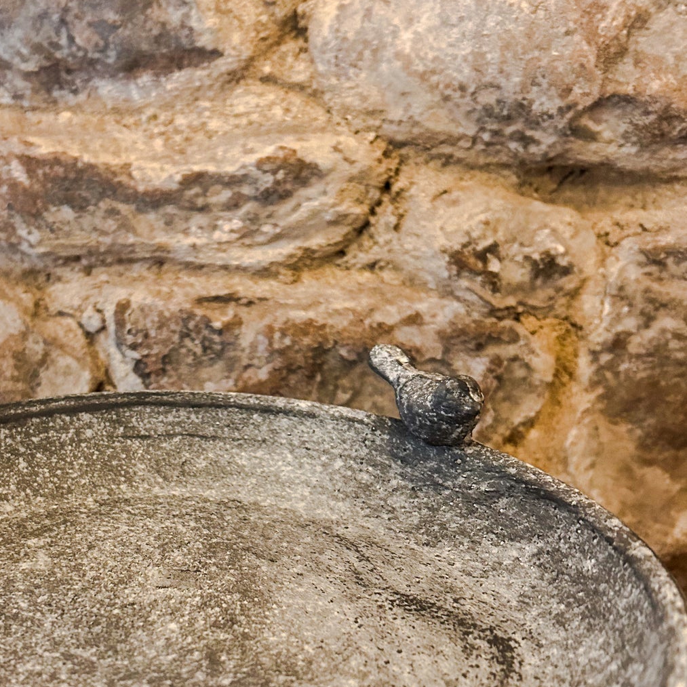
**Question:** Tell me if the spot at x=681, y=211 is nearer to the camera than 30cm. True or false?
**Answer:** false

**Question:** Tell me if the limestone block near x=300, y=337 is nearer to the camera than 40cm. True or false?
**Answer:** false

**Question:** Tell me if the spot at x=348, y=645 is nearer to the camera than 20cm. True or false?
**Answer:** false

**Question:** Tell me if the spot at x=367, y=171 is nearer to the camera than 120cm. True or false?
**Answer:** true

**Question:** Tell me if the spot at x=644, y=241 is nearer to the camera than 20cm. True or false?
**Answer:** false

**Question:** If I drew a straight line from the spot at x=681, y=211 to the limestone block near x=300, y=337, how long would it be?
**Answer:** Close to 14.7cm.

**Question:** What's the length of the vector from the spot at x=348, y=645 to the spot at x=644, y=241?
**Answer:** Close to 20.0cm.

